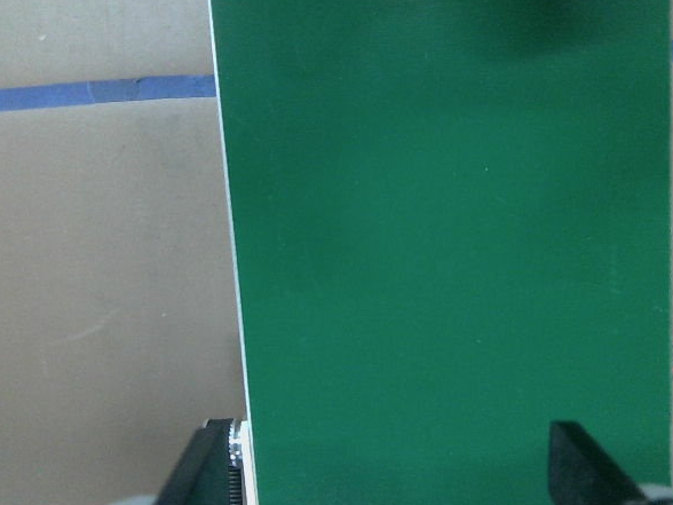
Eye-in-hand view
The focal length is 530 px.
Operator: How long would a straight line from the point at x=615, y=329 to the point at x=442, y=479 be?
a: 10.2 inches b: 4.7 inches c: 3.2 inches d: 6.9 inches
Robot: c
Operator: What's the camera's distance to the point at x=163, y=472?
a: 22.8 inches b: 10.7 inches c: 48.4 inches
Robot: b
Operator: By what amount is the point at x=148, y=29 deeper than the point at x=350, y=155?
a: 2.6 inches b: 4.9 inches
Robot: a
